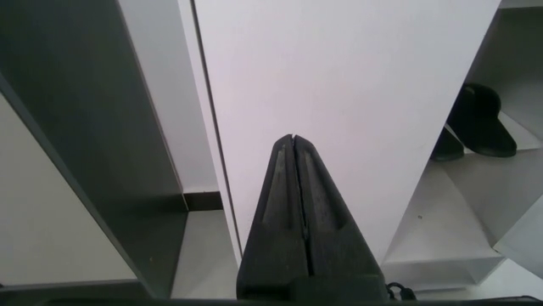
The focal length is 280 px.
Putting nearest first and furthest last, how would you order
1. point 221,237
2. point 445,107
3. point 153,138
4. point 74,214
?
1. point 445,107
2. point 74,214
3. point 153,138
4. point 221,237

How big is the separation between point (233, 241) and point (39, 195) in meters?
0.261

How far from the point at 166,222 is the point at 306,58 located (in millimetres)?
508

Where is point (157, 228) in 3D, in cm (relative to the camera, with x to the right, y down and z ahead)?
(-23.4, 14.7, 56.6)

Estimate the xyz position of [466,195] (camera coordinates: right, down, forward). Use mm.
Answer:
(420, 85, 592)

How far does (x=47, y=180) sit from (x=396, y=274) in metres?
0.630

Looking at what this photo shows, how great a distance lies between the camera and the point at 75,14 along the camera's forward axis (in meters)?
0.348

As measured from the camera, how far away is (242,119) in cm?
28.6

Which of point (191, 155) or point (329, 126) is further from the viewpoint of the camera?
point (191, 155)

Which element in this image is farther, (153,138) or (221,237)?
(221,237)

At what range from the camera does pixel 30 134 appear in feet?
0.953

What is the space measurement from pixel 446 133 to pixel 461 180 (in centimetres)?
25.2

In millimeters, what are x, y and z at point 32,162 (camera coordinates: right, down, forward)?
(-273, 7, 314)

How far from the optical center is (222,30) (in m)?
0.230

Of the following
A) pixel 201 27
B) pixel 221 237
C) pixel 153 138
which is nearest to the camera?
pixel 201 27

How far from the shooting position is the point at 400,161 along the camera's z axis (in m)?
0.332

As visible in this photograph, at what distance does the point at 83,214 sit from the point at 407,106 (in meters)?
0.427

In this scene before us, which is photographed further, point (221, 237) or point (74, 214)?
point (221, 237)

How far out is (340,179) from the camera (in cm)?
34.8

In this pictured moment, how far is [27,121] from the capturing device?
28.1 centimetres

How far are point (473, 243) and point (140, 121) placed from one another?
26.45 inches

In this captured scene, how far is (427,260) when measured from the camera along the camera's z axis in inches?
20.12

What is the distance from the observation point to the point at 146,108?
0.538 meters
